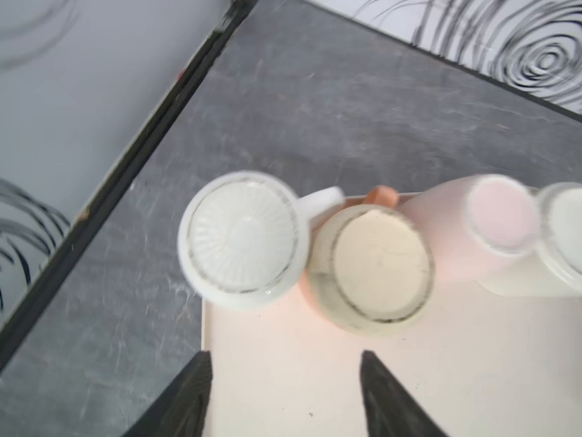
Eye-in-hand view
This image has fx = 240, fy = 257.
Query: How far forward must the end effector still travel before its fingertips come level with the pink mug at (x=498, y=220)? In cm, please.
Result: 8.0 cm.
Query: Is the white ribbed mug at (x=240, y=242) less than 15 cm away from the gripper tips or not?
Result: yep
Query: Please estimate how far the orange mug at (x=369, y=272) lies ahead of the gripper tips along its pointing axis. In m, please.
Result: 0.066 m more.
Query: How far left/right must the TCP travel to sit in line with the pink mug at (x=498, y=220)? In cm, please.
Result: From here, 14.0 cm right.
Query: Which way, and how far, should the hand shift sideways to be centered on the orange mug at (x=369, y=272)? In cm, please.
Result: About 5.6 cm right, I think.
